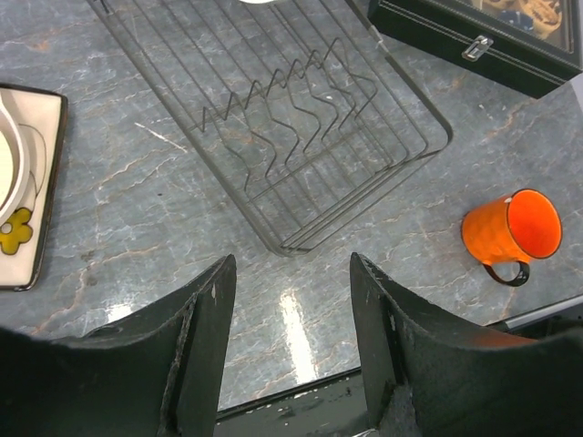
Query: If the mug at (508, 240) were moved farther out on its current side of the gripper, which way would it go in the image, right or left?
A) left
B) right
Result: B
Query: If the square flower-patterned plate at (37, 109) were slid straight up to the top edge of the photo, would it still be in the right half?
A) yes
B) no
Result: B
